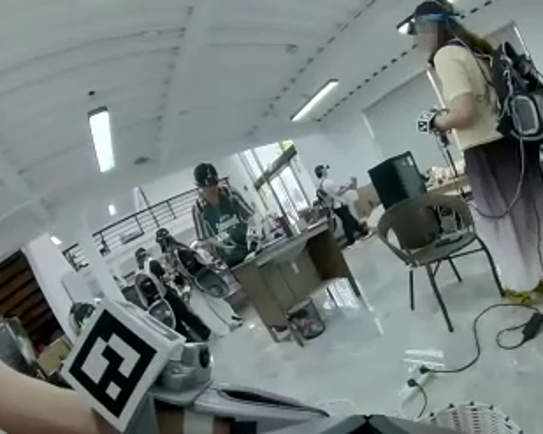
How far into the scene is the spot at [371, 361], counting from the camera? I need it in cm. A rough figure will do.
It's about 117 cm away.
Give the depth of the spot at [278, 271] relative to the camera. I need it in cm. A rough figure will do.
I'd say 210 cm.
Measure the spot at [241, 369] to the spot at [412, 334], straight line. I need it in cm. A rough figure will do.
It comes to 150 cm.
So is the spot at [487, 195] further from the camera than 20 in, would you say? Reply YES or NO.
YES
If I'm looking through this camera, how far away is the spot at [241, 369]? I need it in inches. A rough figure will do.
Roughly 81 in from the viewpoint.
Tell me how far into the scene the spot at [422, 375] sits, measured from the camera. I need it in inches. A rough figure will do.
Depth: 32 in.
